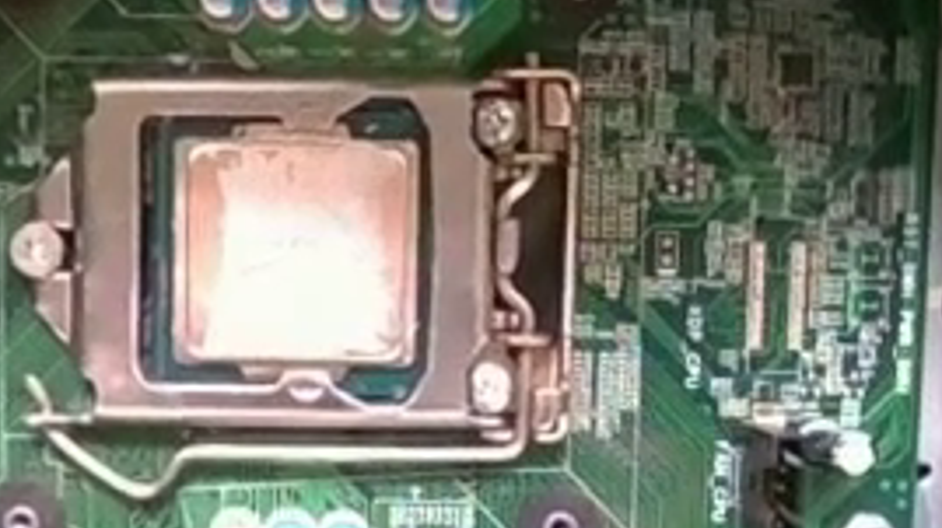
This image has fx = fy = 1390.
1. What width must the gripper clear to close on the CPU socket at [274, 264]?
In reality, the CPU socket at [274, 264] is 2.0 in wide.
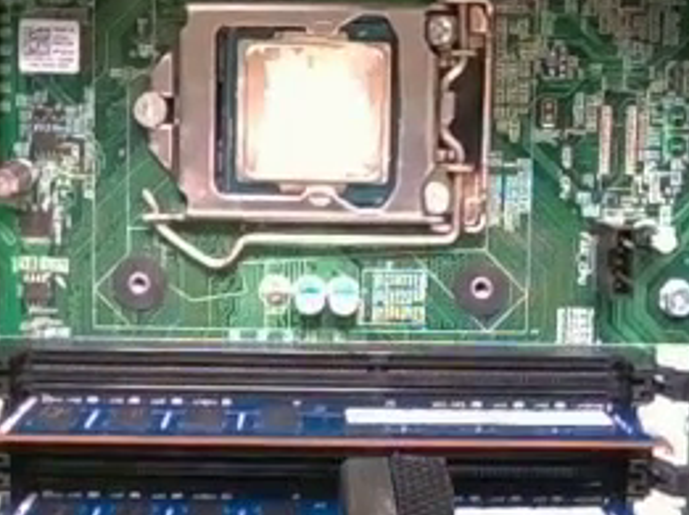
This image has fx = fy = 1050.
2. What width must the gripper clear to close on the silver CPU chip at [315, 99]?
In reality, the silver CPU chip at [315, 99] is 1.3 in wide.
